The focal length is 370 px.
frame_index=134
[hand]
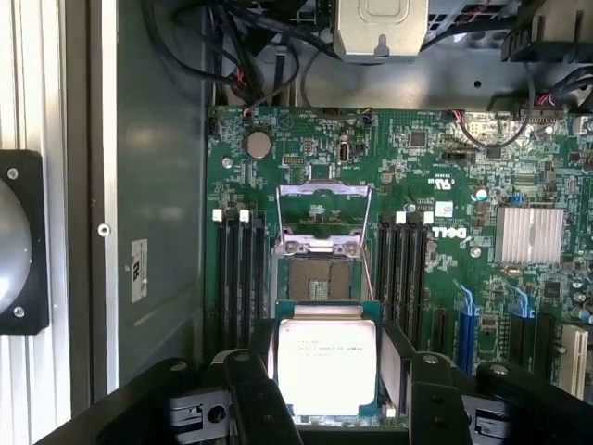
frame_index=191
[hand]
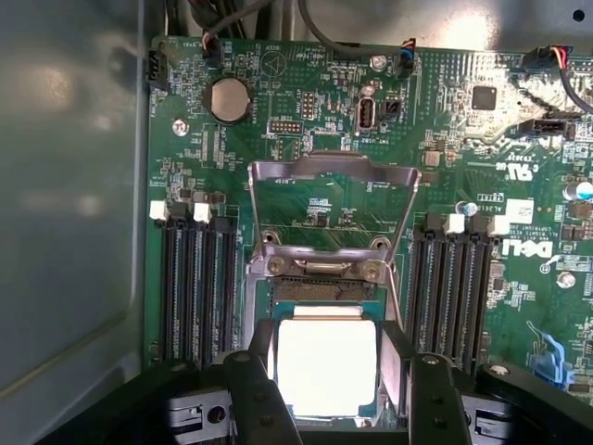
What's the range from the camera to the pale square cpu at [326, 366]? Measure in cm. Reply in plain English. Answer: The pale square cpu at [326, 366] appears at a camera distance of 13.8 cm.
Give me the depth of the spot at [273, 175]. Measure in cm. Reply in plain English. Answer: Along the camera's viewing axis, the spot at [273, 175] is 13.1 cm out.
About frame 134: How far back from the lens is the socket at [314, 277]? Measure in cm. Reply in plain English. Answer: The socket at [314, 277] lies at roughly 28.0 cm from the camera.
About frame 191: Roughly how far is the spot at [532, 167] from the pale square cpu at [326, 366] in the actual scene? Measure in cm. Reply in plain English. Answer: Straight-line distance, the spot at [532, 167] to the pale square cpu at [326, 366]: 13.6 cm.
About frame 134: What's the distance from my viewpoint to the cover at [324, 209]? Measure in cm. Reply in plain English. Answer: The depth of the cover at [324, 209] is 28.3 cm.
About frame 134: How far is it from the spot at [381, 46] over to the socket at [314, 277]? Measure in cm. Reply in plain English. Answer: The actual distance between the spot at [381, 46] and the socket at [314, 277] is close to 16.3 cm.
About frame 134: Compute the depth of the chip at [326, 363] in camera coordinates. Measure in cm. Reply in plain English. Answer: The camera sees the chip at [326, 363] at a depth of 13.7 cm.
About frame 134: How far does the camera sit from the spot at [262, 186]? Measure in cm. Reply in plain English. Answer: From the lens, the spot at [262, 186] is about 28.3 cm away.
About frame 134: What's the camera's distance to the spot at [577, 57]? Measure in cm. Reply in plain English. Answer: The depth of the spot at [577, 57] is 21.9 cm.
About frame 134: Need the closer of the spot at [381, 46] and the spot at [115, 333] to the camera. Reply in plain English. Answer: Of the spot at [381, 46] and the spot at [115, 333], nearest the camera position is the spot at [115, 333].
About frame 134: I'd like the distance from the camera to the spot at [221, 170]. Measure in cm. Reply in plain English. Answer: Measured from the camera, the spot at [221, 170] is 28.4 cm away.
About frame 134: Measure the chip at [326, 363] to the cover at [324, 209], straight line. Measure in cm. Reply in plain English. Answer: As the crow flies, the chip at [326, 363] to the cover at [324, 209] is 16.0 cm.
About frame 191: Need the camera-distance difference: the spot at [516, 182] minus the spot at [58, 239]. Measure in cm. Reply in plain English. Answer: The camera's distance to the spot at [516, 182] is greater than its distance to the spot at [58, 239] by 5.2 cm.
